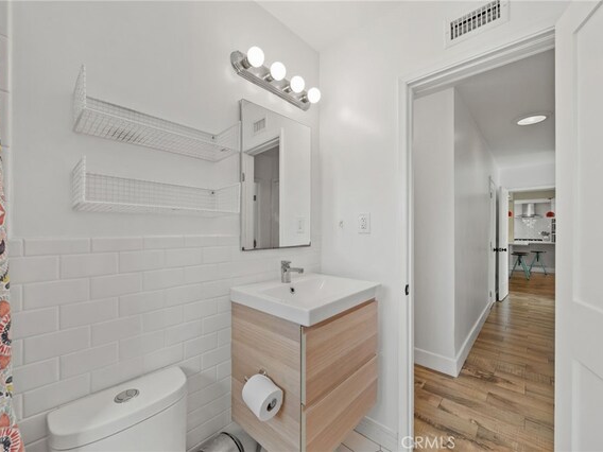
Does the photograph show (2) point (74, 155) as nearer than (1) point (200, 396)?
Yes

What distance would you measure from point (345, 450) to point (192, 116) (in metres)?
1.95

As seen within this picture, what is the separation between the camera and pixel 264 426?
1.27 metres

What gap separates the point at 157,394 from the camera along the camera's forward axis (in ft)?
3.29

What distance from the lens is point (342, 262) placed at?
188 cm

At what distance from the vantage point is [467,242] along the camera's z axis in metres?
2.92

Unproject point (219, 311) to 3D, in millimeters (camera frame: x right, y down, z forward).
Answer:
(-409, 421, 1397)

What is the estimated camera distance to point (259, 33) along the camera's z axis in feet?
5.30

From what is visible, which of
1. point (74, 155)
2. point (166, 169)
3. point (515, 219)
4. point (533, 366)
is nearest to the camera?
point (74, 155)

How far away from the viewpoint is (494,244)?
4665mm

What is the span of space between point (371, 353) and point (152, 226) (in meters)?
1.25

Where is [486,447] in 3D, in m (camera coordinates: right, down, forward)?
(1.05, 1.25, 1.62)

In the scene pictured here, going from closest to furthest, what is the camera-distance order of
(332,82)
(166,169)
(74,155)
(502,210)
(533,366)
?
1. (74,155)
2. (166,169)
3. (332,82)
4. (533,366)
5. (502,210)

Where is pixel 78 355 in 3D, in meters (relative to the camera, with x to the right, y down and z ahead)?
(-0.78, 0.45, 0.98)

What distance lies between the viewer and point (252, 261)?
1559 millimetres

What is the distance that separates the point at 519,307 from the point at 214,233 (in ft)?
16.4

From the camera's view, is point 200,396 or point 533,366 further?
point 533,366

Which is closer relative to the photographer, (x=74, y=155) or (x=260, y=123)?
(x=74, y=155)

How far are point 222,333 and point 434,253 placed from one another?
197 centimetres

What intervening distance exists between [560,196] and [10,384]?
184 centimetres

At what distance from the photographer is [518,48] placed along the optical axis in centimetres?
125

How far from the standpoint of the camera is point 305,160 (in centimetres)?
188

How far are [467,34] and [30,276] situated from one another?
2.02 meters
